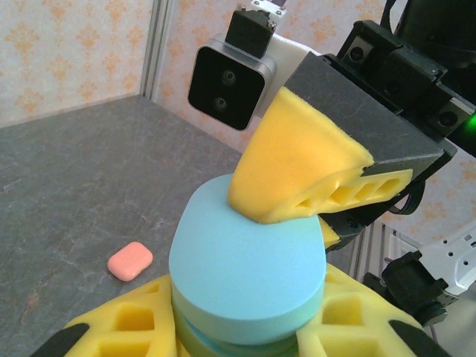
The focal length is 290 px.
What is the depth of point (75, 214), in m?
0.466
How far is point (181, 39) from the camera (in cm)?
79.1
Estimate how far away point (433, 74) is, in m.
0.110
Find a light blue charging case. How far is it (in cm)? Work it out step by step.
Pixel: (248, 277)
Edges: (175, 234), (320, 305)
Span in the image = √((320 − 175)² + (305 − 234)²) = 161 px
Real span ≈ 3.9 cm
Depth = focal length × real span ÷ span in the image = 290 × 3.9 ÷ 161 = 7.0 cm
